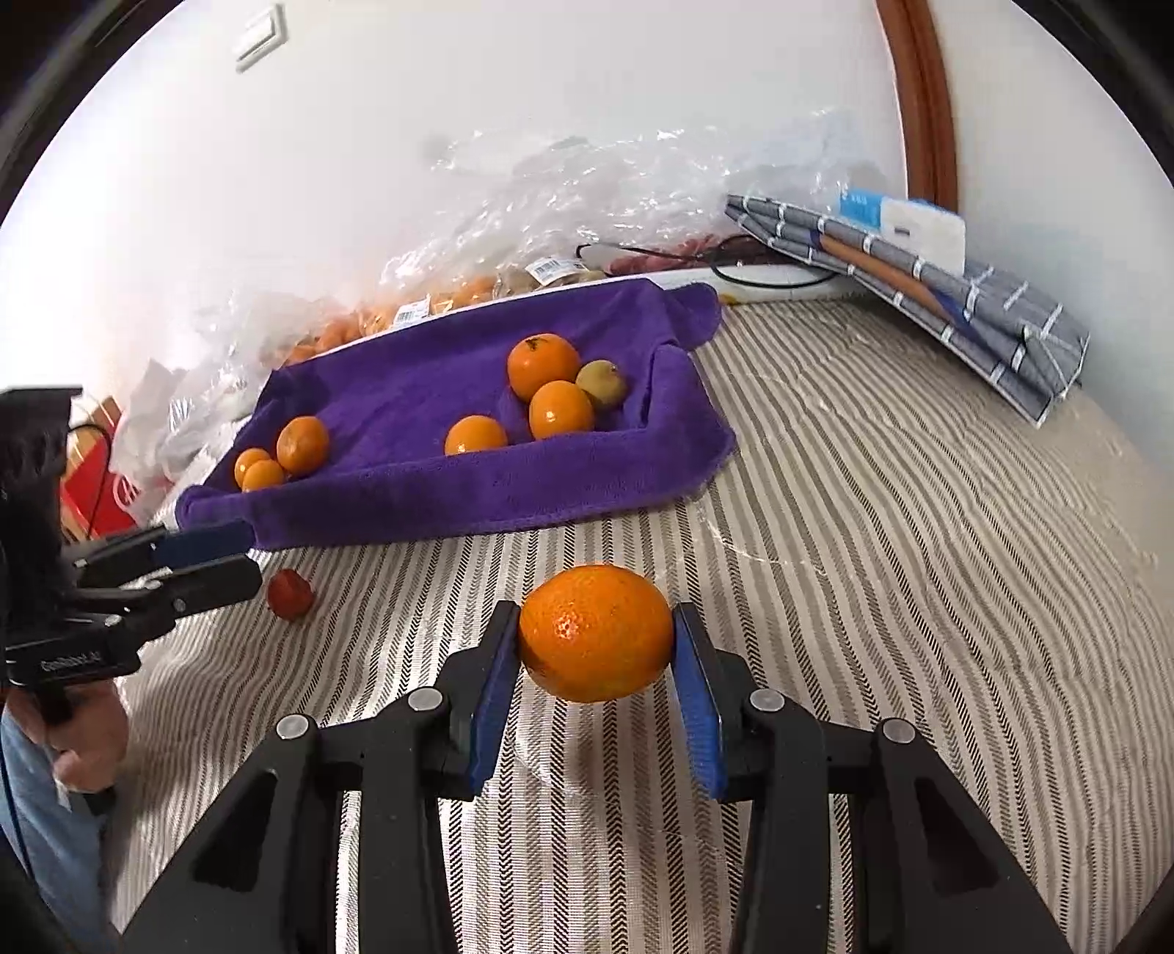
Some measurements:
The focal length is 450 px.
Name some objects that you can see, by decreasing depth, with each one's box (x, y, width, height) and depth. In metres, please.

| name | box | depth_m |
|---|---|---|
| clear plastic bag | [380, 112, 489, 203] | 0.414 |
| purple towel | [177, 280, 557, 270] | 0.318 |
| yellow-green fruit | [575, 360, 53, 49] | 0.223 |
| small red fruit | [266, 569, 48, 53] | 0.178 |

